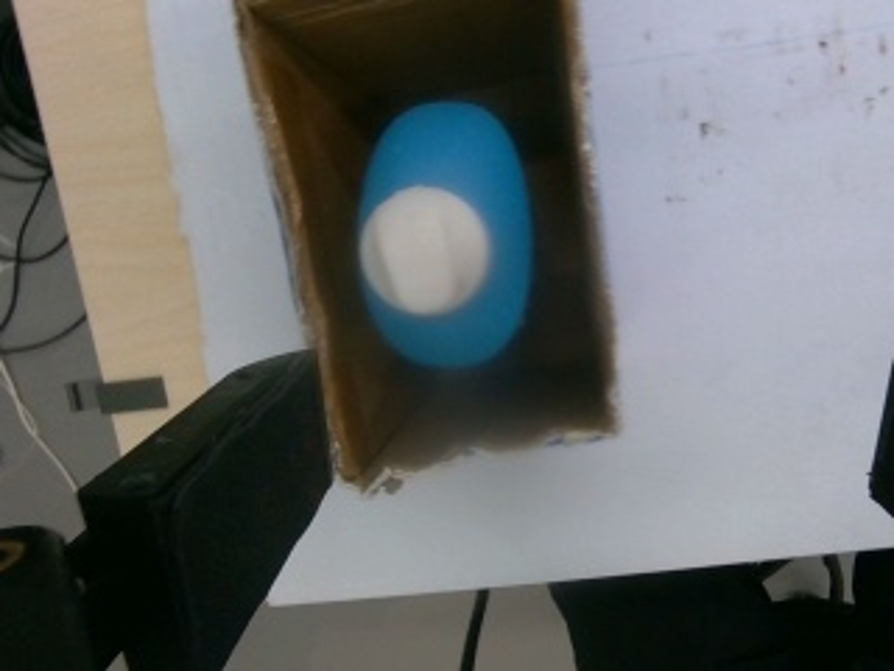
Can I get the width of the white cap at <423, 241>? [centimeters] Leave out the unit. 3.3
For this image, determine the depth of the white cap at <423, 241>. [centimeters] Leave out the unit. 14.8
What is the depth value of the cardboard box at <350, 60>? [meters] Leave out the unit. 0.240
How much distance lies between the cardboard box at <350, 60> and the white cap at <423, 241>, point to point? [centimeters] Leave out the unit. 13.5
